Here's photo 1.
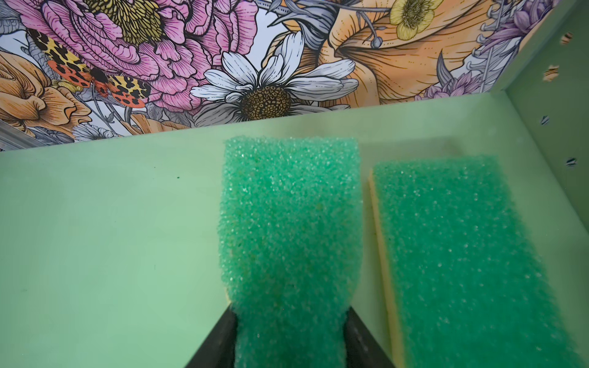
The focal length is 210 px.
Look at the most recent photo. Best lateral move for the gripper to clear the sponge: left.
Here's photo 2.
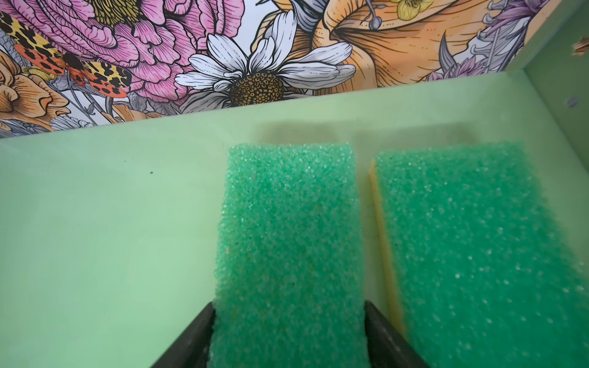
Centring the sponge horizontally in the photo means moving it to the left.
